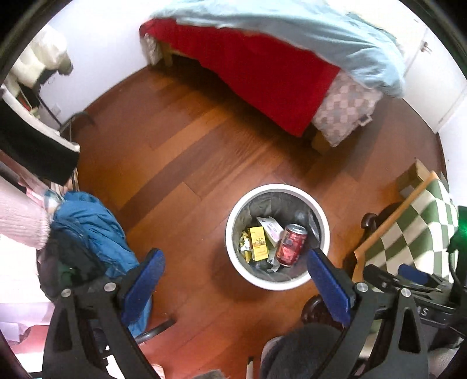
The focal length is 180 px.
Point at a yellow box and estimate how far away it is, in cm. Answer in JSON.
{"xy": [260, 253], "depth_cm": 51.5}
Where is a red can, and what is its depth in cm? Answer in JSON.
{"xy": [294, 237], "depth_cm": 45.0}
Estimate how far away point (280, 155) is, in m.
0.798
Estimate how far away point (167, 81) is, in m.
1.038
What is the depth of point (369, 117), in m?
0.440
